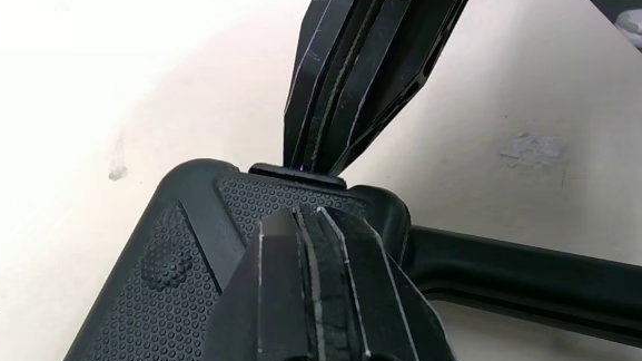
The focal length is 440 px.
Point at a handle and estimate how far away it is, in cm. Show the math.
Location: (519, 283)
Edges: (519, 317), (533, 247)
Size in pixels = sqrt((533 - 519)^2 + (317 - 247)^2) = 71 px
Physical size ≈ 1.8 cm
Distance from the camera = focal length * physical size / size in pixels = 440 * 1.8 / 71 = 11.2 cm
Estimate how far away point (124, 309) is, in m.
0.101
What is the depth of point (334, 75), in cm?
11.8
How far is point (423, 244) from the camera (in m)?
0.115
